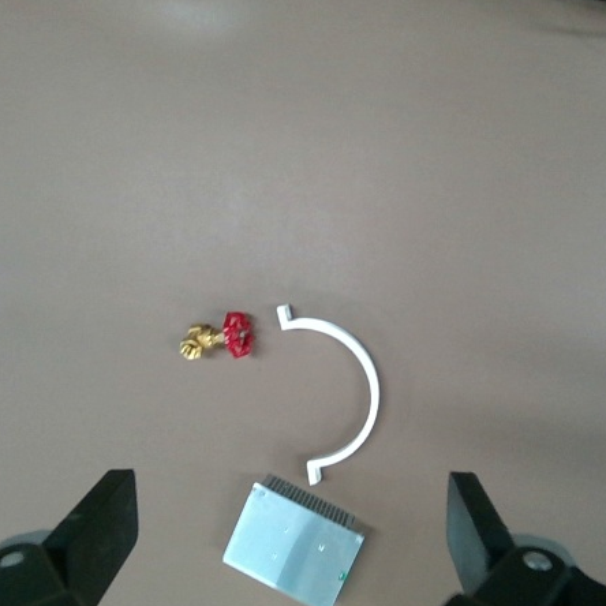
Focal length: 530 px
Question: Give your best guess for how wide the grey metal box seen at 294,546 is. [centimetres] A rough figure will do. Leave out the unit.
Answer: 13

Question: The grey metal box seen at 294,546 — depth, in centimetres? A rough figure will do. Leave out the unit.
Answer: 57

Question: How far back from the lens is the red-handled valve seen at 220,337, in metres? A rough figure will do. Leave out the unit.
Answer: 0.58

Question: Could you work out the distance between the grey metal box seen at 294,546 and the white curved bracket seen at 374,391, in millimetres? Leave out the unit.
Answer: 188

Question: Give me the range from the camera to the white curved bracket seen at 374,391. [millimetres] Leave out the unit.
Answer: 568

